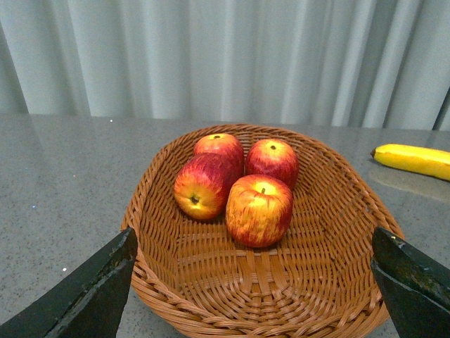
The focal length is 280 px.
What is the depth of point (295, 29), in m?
0.571
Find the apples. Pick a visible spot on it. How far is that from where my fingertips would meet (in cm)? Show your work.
Where the fingertips would meet: at (249, 232), depth ≈ 10.2 cm
Apples: at (259, 210), depth ≈ 25.5 cm
Forward = object depth - fingertip depth = 25.5 - 10.2 = 15.3 cm
Right of the fingertips ≈ 2.3 cm
Down from the fingertips ≈ 1.2 cm
Total distance = √(forward² + right² + down²) = √(15.3² + 2.3² + 1.2²) = 15.5 cm
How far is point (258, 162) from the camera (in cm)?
34.2
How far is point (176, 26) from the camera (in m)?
0.588
